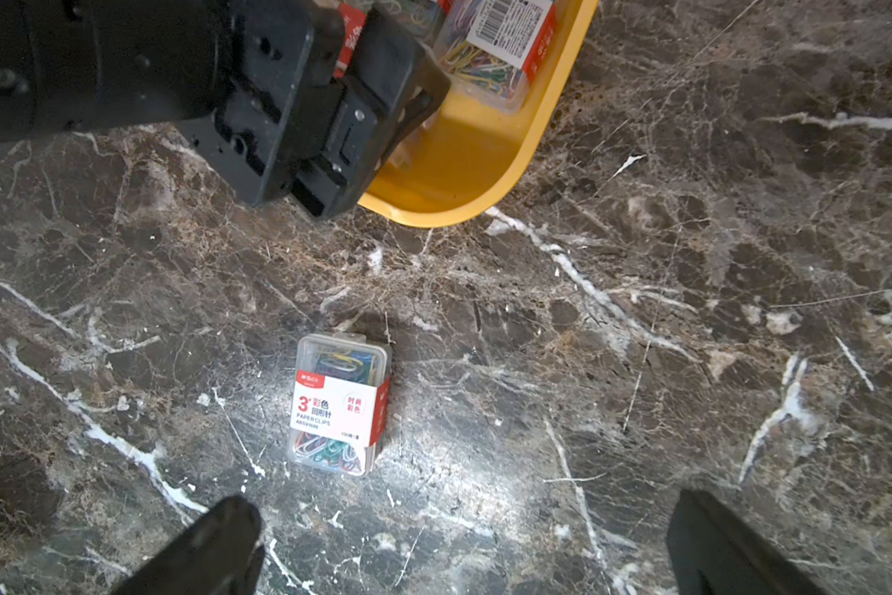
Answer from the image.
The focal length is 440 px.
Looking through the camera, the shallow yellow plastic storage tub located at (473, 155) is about 24.5 centimetres away.
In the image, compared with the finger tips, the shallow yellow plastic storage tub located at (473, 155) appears higher.
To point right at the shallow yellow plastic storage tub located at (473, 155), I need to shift 0.3 centimetres to the right and 3.1 centimetres up.
